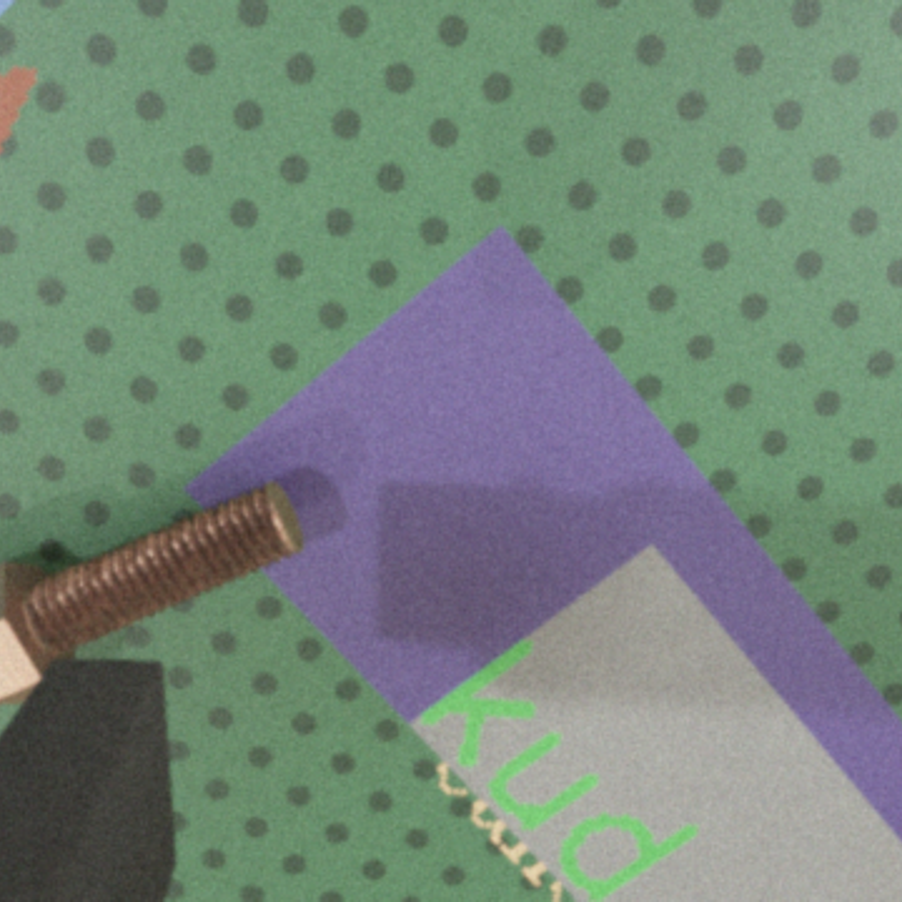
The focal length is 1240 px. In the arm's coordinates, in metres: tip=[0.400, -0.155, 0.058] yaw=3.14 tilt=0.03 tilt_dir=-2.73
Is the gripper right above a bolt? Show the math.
Bolt: pixel (103, 592)
Where the gripper would land: (502, 542)
Gap right in the picture ≈ -0.049 m
Gap up in the picture ≈ -0.002 m
Picture right, in the arm's axes = (cos(yaw), sin(yaw)) = (cos(3.14), sin(3.14)) = (-1.000, 0.002)
Picture up, in the arm's axes = (-sin(yaw), cos(yaw)) = (-0.002, -1.000)
Move = gap right × picture right + gap up × picture up = -0.049 × (-1.000, 0.002) + (-0.002) × (-0.002, -1.000) = (0.049, 0.002) m
Target = tip + move = (0.400, -0.155) + (0.049, 0.002) = (0.449, -0.153) m
Length of the move = √(0.049² + 0.002²) = 0.049 m
Lined up (within 0.02 m)? 0.049 ≥ 0.02, so no
